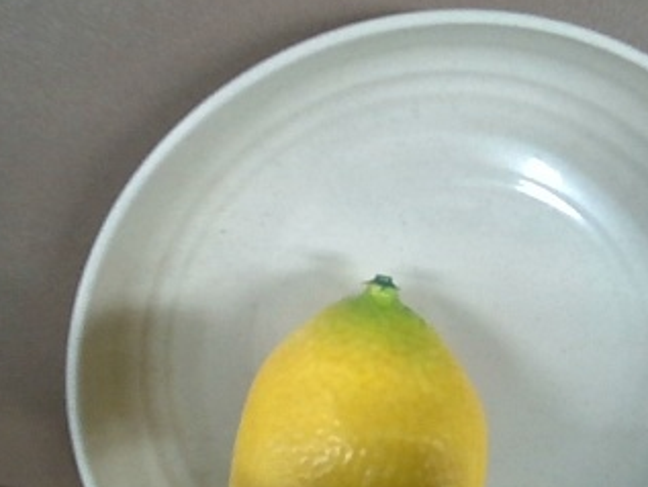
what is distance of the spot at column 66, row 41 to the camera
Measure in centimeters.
approximately 20.9 centimeters
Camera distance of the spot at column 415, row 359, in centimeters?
approximately 18.1 centimeters
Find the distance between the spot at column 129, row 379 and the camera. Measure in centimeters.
approximately 21.4 centimeters
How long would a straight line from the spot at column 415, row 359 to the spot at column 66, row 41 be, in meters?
approximately 0.120 meters
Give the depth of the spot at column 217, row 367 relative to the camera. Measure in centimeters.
approximately 22.0 centimeters
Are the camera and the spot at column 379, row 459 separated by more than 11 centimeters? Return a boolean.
true
